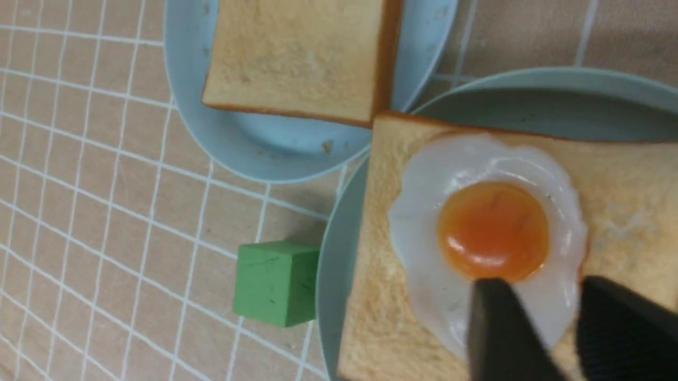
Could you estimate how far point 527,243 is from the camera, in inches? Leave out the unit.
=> 6.5
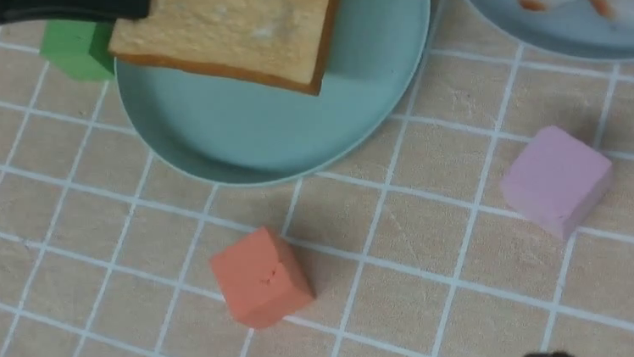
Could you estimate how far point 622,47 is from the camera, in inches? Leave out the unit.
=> 15.1
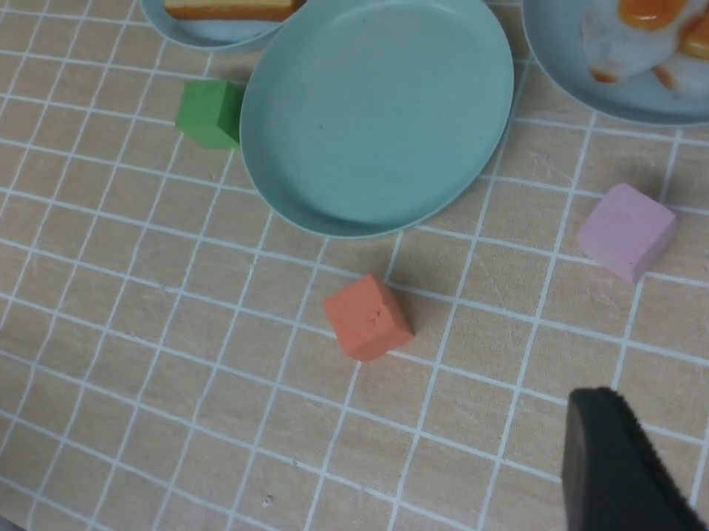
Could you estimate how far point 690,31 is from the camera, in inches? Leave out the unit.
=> 14.6
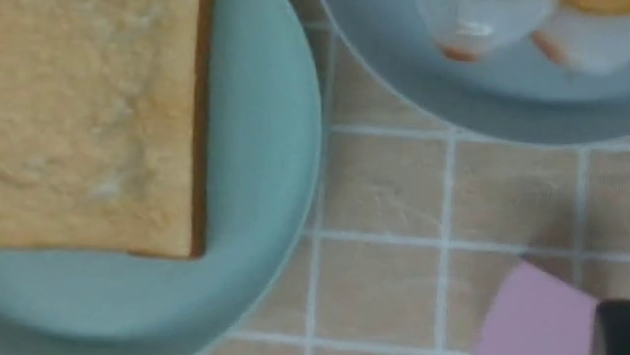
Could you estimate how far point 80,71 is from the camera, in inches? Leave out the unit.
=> 13.5
